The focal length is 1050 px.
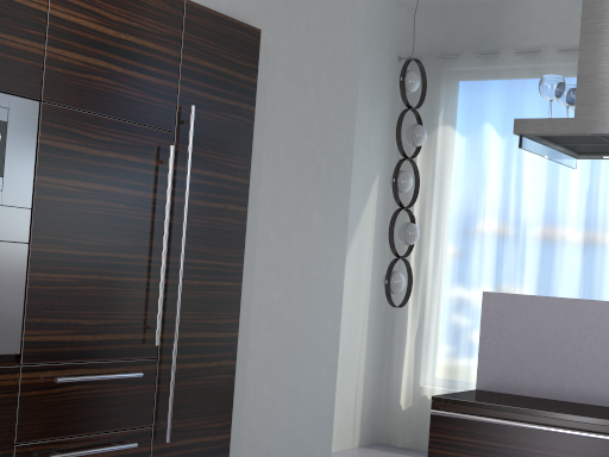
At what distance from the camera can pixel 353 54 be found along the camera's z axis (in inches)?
241

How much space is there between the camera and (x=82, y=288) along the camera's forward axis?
423 centimetres

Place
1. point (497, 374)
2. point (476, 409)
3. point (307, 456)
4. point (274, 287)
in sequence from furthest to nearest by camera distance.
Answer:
point (307, 456)
point (274, 287)
point (497, 374)
point (476, 409)

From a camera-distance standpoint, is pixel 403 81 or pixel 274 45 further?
pixel 403 81

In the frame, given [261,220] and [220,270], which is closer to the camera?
[220,270]

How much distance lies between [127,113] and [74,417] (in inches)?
49.8

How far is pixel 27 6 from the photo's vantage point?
393cm

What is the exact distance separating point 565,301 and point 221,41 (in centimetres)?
197

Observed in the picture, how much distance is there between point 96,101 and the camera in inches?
168

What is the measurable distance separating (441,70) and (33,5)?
4.80 metres

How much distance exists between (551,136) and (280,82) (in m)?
1.43

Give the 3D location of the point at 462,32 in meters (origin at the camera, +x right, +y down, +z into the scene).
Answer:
(1.23, -1.52, 8.26)

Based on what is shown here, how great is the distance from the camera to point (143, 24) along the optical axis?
4.48m

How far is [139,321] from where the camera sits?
453 cm

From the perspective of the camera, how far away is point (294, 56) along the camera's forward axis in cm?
558

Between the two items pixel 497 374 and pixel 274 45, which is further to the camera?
pixel 274 45

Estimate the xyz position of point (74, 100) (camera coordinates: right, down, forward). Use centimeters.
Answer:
(-90, -50, 415)

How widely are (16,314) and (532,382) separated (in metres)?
2.23

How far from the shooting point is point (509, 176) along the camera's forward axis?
310 inches

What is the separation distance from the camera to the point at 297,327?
5724mm

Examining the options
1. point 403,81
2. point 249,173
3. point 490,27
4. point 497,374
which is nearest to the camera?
point 497,374

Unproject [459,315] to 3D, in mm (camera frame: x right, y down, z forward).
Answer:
(1182, 666, 8011)

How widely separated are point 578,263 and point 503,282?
59 cm
